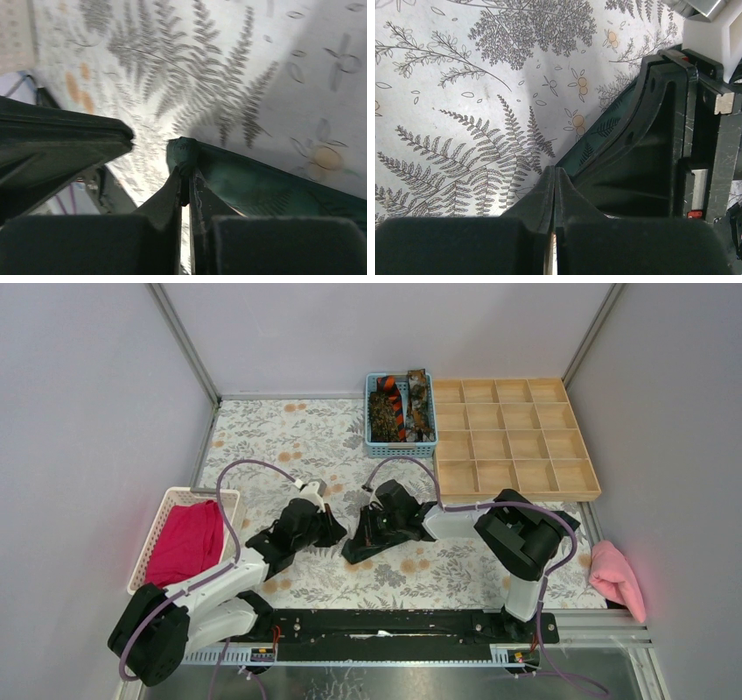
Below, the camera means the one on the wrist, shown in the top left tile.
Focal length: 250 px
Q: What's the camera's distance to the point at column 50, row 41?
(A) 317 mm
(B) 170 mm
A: A
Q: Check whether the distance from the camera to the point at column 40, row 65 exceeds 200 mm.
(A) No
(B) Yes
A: B
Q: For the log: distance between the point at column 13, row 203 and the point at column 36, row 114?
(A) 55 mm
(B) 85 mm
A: A
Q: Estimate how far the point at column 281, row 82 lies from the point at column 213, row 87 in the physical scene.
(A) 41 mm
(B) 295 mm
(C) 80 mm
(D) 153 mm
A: A
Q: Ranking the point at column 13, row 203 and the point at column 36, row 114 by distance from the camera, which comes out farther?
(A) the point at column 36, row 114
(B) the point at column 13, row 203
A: B
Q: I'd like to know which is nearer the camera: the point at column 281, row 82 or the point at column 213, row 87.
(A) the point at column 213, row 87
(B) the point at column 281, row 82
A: B
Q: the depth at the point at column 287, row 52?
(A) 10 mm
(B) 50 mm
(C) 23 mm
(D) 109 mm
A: D
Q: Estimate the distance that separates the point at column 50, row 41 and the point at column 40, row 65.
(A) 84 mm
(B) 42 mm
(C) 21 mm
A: A
